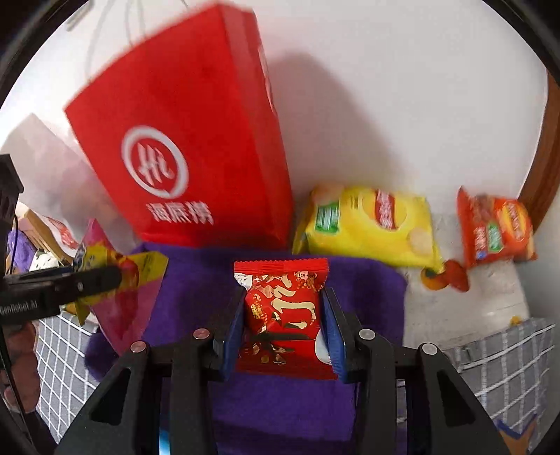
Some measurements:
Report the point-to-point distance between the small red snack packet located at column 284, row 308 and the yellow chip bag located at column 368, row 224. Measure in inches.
6.8 inches
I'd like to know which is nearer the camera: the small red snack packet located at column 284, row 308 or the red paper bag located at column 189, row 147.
the small red snack packet
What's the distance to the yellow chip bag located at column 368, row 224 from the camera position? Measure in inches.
9.2 inches
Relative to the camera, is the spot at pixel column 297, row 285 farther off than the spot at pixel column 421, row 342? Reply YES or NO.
NO
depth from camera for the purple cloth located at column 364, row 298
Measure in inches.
7.9 inches
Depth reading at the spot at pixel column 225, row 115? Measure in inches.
5.1 inches
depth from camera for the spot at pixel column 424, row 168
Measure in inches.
10.0 inches
